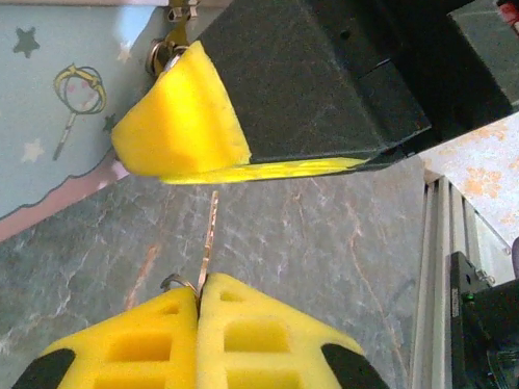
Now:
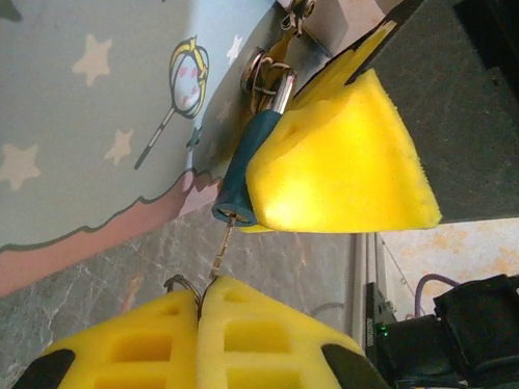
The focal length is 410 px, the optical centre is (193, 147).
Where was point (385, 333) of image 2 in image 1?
[472, 302]
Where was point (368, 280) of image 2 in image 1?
[453, 249]
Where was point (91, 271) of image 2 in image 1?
[106, 241]
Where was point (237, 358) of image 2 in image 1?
on the gripper
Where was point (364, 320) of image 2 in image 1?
[448, 291]
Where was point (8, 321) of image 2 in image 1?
[28, 280]
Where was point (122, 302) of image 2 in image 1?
[140, 267]
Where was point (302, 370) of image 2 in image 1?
on the gripper
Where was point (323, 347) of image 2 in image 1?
on the gripper
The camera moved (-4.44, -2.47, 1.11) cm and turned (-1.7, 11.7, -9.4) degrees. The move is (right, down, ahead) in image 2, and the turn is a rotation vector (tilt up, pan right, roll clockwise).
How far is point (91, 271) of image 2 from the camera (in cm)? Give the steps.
Same point in image 1: (106, 241)
Lens distortion: small
Corrected for the turn = (106, 241) rotated by (1.7, -11.7, 9.4) degrees = (0, 211)
Shift in x = 0 − 91 = -91 px
Pixels from centre = 0 − 193 = -193 px
Depth = (focal length × move right − pixels from centre × move ahead) / shift = (410 × (-4.44) − (-193) × 1.11) / (-91) = (-1820.4 − (-214.23)) / (-91) = -1606.17 / (-91) = 17.7 cm
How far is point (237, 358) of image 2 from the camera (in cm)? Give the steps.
Same point in image 1: it moves with the camera, so can't triangulate
Depth ≈ 6.1 cm
